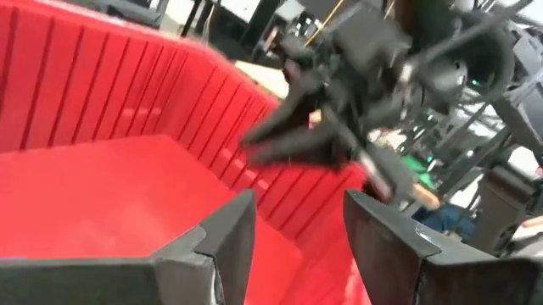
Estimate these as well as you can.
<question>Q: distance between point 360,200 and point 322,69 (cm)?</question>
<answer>19.1 cm</answer>
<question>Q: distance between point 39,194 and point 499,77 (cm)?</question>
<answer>49.6 cm</answer>
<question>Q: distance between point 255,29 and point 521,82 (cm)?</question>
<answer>402.0 cm</answer>
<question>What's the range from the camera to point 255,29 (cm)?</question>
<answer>387.7 cm</answer>
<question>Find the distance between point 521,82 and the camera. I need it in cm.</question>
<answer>27.8 cm</answer>
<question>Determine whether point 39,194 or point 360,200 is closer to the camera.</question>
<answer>point 360,200</answer>
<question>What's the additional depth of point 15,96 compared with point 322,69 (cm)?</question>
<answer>4.1 cm</answer>
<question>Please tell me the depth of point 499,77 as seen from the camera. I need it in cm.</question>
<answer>25.1 cm</answer>
